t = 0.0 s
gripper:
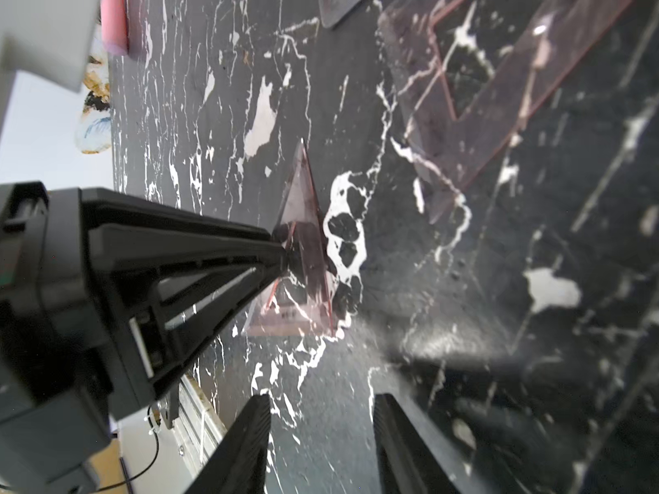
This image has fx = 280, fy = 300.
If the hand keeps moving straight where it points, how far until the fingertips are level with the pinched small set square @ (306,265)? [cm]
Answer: approx. 5.8 cm
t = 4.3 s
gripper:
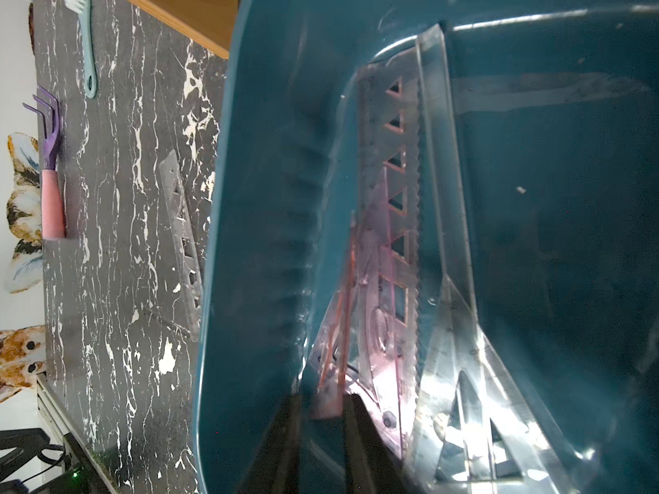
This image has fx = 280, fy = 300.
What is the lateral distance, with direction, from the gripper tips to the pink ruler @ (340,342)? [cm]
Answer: right 0.9 cm
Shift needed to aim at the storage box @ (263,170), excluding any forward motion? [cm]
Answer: left 2.8 cm; up 6.2 cm
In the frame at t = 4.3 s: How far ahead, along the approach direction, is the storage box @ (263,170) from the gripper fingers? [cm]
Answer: approx. 6.3 cm
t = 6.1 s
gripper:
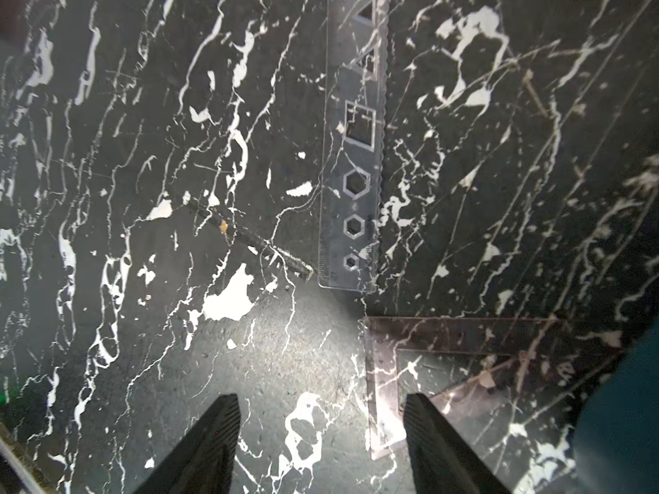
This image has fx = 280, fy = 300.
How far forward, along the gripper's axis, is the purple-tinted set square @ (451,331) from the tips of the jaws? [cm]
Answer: approx. 3.8 cm
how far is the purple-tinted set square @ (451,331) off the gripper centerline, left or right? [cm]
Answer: right 6.0 cm
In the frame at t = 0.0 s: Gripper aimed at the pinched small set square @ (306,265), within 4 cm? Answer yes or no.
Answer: yes
